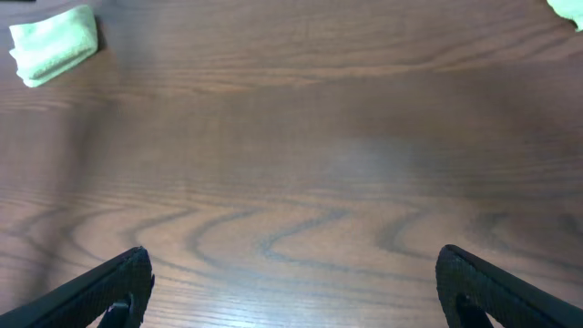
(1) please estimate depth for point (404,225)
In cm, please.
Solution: 31.7 centimeters
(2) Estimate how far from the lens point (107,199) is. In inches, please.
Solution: 16.9 inches
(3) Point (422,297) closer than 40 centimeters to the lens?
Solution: yes
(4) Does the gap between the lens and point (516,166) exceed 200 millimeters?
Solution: yes
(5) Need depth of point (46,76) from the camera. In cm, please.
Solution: 55.7 centimeters
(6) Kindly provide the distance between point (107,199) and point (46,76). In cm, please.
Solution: 31.9 centimeters
